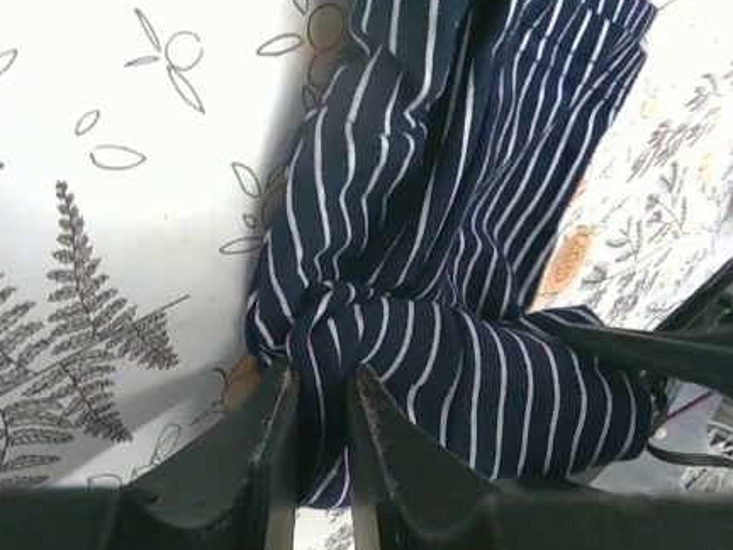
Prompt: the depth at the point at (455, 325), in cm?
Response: 15.7 cm

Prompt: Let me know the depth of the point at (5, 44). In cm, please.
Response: 9.0 cm

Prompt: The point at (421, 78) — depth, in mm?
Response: 130 mm

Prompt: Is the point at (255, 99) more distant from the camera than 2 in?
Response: yes

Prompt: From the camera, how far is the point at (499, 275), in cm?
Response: 17.7 cm

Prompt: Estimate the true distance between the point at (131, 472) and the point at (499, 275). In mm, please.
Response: 103 mm

